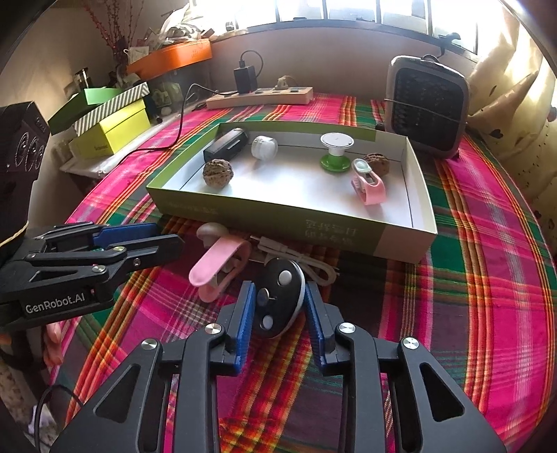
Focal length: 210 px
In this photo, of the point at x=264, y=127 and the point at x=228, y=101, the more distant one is the point at x=228, y=101.
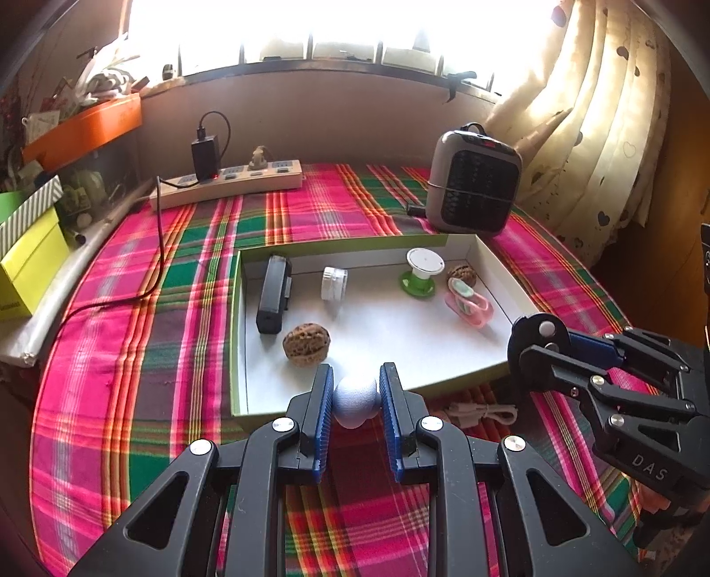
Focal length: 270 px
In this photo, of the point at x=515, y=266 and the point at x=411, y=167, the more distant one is the point at x=411, y=167.
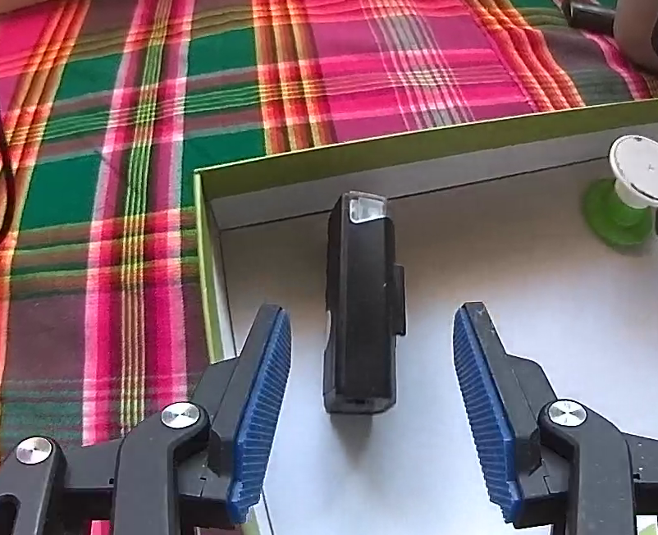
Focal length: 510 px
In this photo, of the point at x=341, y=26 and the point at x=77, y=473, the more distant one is the point at x=341, y=26.
